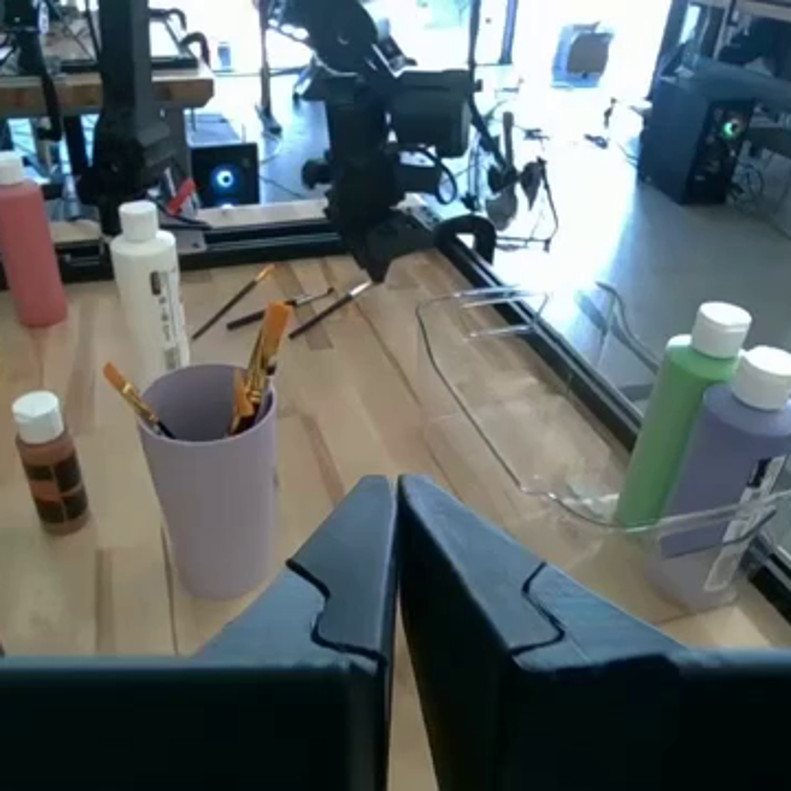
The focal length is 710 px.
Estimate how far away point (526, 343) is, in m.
0.692
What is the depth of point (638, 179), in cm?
355.6
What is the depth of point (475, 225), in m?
0.859
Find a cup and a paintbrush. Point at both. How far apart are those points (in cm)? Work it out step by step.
Cup: pixel (209, 469), depth ≈ 37.4 cm
Paintbrush: pixel (141, 407), depth ≈ 37.4 cm
Gap across the image ≈ 4.8 cm
Depth gap = 37.4 - 37.4 = 0.0 cm
Straight-line distance = √(gap across the image² + depth gap²) = √(4.8² + 0.0²) = 4.8 cm
